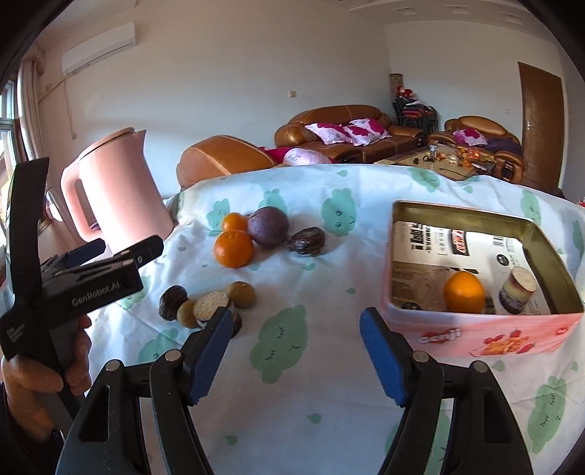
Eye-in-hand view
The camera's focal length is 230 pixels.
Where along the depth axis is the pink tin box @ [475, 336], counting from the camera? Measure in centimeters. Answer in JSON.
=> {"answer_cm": 10.3}
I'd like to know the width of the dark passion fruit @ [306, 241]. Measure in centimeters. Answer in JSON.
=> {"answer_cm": 4.1}
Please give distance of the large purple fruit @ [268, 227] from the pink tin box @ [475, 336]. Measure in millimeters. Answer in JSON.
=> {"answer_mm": 220}
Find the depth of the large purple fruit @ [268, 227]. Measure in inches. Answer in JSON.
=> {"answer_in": 9.6}
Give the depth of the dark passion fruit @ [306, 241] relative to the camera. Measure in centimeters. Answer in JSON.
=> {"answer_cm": 23.4}
